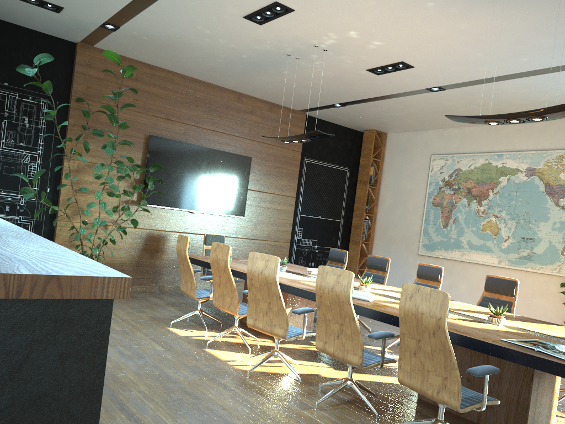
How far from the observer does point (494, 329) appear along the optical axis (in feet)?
12.6

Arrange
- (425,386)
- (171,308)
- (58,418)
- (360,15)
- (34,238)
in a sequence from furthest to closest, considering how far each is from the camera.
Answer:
(171,308) > (360,15) > (425,386) > (34,238) > (58,418)

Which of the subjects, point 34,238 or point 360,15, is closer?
point 34,238

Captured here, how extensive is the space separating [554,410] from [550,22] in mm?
3650

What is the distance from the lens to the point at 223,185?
8.89 meters

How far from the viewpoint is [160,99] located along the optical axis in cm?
810

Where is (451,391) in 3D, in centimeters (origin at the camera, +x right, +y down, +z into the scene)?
(106, 99, 308)

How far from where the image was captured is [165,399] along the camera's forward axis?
3.65 m

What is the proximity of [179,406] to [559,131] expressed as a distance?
7.57 m

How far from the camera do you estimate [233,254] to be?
30.3ft

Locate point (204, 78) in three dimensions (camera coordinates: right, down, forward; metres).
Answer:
(-1.32, -2.67, 8.35)

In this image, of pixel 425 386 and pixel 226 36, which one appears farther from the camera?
pixel 226 36

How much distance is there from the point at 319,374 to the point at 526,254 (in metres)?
5.26

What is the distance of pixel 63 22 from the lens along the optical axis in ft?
21.5

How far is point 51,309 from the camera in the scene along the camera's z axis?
1145 millimetres

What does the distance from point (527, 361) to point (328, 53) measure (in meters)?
4.74

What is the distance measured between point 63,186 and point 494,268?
7230 mm

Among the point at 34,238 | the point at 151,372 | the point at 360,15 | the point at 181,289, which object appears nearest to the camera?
the point at 34,238

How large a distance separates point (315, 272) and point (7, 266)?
5401 mm

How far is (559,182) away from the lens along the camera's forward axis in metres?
7.98

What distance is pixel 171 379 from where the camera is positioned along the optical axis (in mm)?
4118

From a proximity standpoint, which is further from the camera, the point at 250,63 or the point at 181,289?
the point at 250,63

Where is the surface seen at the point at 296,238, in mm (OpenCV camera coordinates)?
(284, 87, 10262)
